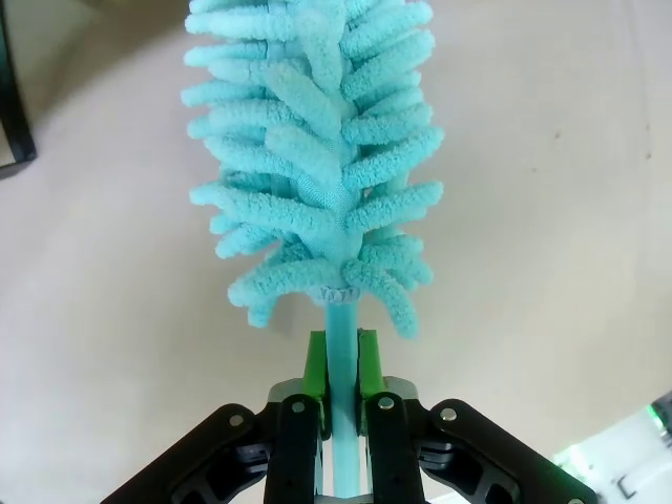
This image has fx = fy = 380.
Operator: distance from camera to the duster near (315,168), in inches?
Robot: 3.8 inches or so.
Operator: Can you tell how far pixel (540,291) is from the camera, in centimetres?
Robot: 23.0 centimetres.
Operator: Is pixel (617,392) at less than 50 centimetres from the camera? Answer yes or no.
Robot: yes
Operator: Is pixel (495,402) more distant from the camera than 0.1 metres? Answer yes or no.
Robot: yes
